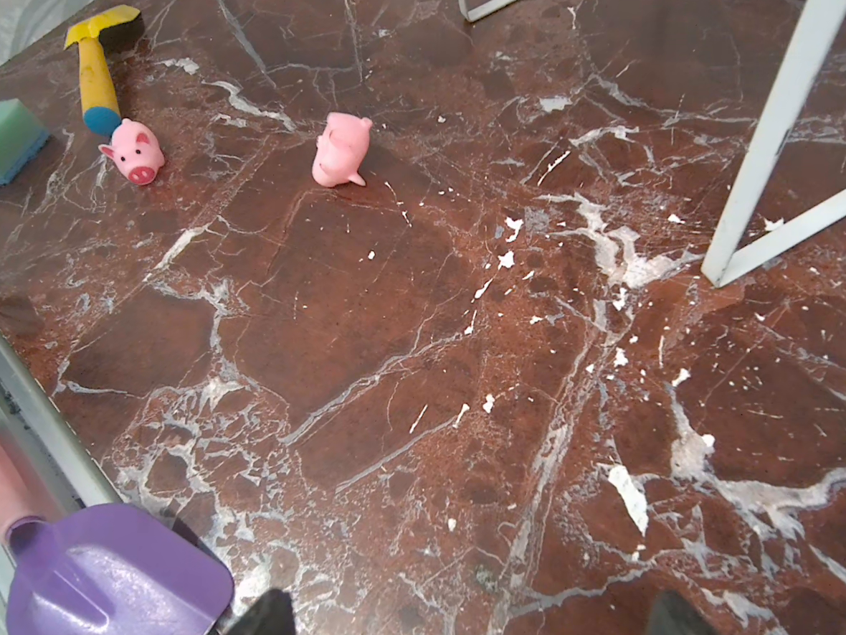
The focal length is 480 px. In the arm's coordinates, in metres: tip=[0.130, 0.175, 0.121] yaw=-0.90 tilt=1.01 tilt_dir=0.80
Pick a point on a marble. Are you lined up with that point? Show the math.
Marble: at (373, 375)
Going straight down, the gripper lands at: (516, 624)
Offset right in the image ≈ -0.069 m
Offset up in the image ≈ 0.108 m
Image right, in the arm's axes = (cos(yaw), sin(yaw)) = (cos(-0.90), sin(-0.90)) = (0.622, -0.783)
Image up, in the arm's axes = (-sin(yaw), cos(yaw)) = (0.783, 0.622)
Move = offset right × image right + offset up × image up = -0.069 × (0.622, -0.783) + 0.108 × (0.783, 0.622) = (0.042, 0.121) m
Goal = tip + move = (0.130, 0.175) + (0.042, 0.121) = (0.172, 0.296) m
Length of the move = √(0.042² + 0.121²) = 0.128 m
Lined up (within 0.02 m)? 0.128 ≥ 0.02, so no
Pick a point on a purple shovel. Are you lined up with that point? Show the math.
Purple shovel: at (120, 596)
Going straight down, the gripper lands at: (516, 624)
Offset right in the image ≈ -0.166 m
Offset up in the image ≈ 0.011 m
Image right, in the arm's axes = (cos(yaw), sin(yaw)) = (cos(-0.90), sin(-0.90)) = (0.622, -0.783)
Image up, in the arm's axes = (-sin(yaw), cos(yaw)) = (0.783, 0.622)
Move = offset right × image right + offset up × image up = -0.166 × (0.622, -0.783) + 0.011 × (0.783, 0.622) = (-0.095, 0.137) m
Goal = tip + move = (0.130, 0.175) + (-0.095, 0.137) = (0.035, 0.312) m
Length of the move = √((-0.095)² + 0.137²) = 0.167 m
Lined up (within 0.02 m)? 0.167 ≥ 0.02, so no
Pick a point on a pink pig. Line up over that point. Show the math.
Pink pig: at (134, 151)
Going straight down, the gripper lands at: (516, 624)
Offset right in the image ≈ -0.256 m
Offset up in the image ≈ 0.282 m
Image right, in the arm's axes = (cos(yaw), sin(yaw)) = (cos(-0.90), sin(-0.90)) = (0.622, -0.783)
Image up, in the arm's axes = (-sin(yaw), cos(yaw)) = (0.783, 0.622)
Move = offset right × image right + offset up × image up = -0.256 × (0.622, -0.783) + 0.282 × (0.783, 0.622) = (0.062, 0.376) m
Goal = tip + move = (0.130, 0.175) + (0.062, 0.376) = (0.192, 0.551) m
Length of the move = √(0.062² + 0.376²) = 0.381 m
Lined up to begin with (within 0.02 m)? 0.381 ≥ 0.02, so no
